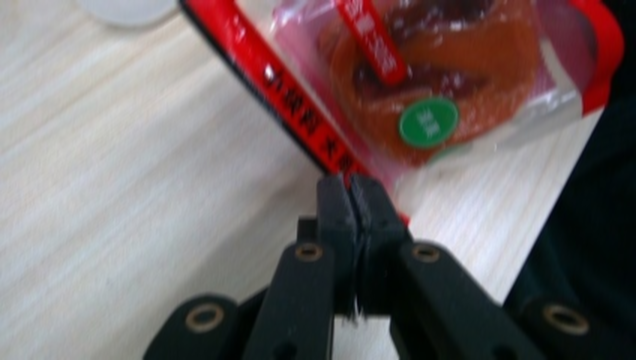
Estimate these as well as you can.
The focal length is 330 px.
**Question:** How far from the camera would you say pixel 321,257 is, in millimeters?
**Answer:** ~69 millimeters

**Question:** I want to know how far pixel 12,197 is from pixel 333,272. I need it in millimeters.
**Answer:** ~134 millimeters

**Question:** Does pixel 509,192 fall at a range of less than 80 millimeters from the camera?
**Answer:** no

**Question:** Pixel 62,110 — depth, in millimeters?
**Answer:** ~136 millimeters

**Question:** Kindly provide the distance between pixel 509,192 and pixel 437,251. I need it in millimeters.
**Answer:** ~105 millimeters

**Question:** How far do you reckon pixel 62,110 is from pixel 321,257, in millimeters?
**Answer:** ~136 millimeters

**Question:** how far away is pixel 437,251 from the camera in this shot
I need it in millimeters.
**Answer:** ~72 millimeters

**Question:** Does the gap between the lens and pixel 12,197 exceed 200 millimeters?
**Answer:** no

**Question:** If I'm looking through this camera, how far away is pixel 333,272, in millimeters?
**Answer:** ~64 millimeters

